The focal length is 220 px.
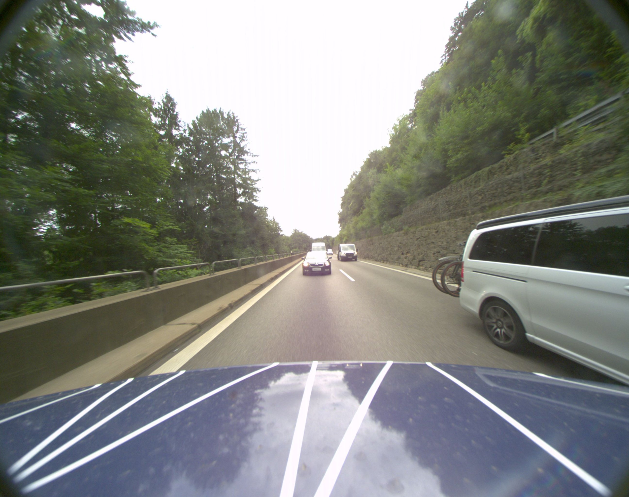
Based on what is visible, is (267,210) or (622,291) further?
(267,210)

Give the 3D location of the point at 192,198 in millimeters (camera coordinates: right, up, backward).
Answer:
(-11741, 4987, -21004)

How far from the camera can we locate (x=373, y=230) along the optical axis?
31971mm

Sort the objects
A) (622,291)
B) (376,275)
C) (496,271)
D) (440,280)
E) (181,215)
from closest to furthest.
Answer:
(622,291), (496,271), (440,280), (376,275), (181,215)

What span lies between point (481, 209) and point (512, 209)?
2.43m

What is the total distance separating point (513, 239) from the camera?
3044 mm

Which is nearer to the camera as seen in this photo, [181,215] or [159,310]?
[159,310]

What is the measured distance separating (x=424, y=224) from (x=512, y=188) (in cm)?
662

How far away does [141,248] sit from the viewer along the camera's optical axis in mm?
10607

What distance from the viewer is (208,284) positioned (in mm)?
6242

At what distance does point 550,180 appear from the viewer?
7639mm

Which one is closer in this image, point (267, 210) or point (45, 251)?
point (45, 251)

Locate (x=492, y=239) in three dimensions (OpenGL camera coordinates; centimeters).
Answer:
(271, 17, -339)

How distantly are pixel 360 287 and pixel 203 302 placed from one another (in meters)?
5.87

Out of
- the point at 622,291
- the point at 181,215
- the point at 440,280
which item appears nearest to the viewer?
the point at 622,291

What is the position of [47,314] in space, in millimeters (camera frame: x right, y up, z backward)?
(-6627, -1574, -5459)

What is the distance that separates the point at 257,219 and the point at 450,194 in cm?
2597

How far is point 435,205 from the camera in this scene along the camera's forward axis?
48.8 feet

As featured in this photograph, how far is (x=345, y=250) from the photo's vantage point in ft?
95.8

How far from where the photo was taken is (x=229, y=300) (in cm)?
712

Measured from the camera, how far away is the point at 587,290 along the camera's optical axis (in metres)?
2.20

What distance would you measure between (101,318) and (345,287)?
7.53 meters

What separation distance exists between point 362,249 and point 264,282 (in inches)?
916
